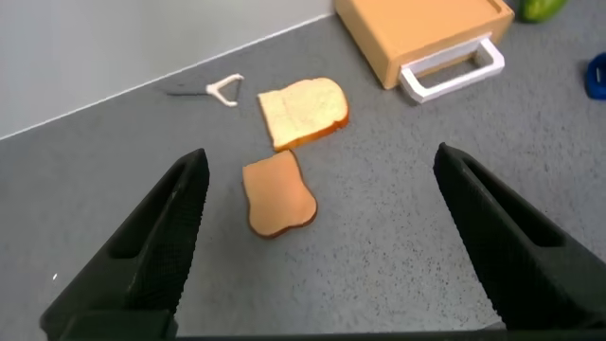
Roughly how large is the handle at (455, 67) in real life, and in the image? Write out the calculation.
True size ≈ 15.1 cm
Edges: (404, 87), (498, 51)
Size in the image = √((498 − 404)² + (87 − 51)²) = 101 px
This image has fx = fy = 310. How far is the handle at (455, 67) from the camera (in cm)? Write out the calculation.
Depth = focal length × true size ÷ size in the image = 310 × 15.1 ÷ 101 = 46.3 cm
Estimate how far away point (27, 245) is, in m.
0.47
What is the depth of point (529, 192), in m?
0.41
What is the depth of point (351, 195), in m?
0.44
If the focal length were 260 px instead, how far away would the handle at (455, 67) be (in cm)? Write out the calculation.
Depth = focal length × true size ÷ size in the image = 260 × 15.1 ÷ 101 = 38.9 cm
